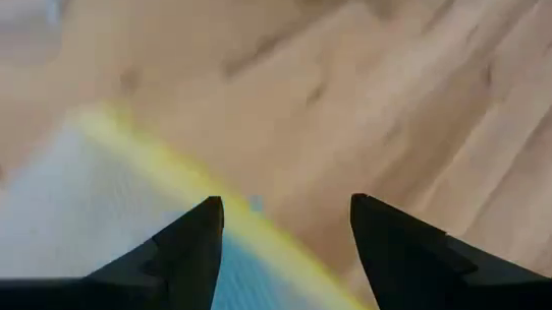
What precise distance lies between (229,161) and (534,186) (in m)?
0.31

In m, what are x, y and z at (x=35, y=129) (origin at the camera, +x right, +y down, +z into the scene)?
(-0.156, -0.016, 0.204)

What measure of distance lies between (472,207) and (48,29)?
1.232 feet

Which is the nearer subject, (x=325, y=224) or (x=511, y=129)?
(x=325, y=224)

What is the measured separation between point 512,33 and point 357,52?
0.22m

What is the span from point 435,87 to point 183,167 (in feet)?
0.84

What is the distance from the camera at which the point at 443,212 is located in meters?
0.30

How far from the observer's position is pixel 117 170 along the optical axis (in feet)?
0.70

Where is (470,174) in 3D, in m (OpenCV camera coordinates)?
(0.183, 0.018, 0.318)

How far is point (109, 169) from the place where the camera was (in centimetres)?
21.3

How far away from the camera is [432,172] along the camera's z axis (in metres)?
0.30

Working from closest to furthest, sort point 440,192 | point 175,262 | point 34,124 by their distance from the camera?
point 175,262 → point 34,124 → point 440,192

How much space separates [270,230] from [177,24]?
0.17m

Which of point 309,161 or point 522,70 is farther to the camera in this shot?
point 522,70

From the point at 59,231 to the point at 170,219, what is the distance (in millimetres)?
66

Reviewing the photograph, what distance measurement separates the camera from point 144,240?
20.9cm

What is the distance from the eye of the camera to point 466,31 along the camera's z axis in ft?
1.22

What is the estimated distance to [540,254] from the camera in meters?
0.32

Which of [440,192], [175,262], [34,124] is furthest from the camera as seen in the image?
[440,192]

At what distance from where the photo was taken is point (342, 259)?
25.3 cm

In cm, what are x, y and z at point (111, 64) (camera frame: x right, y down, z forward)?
(-11.9, -6.5, 23.1)

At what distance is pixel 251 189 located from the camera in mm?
243
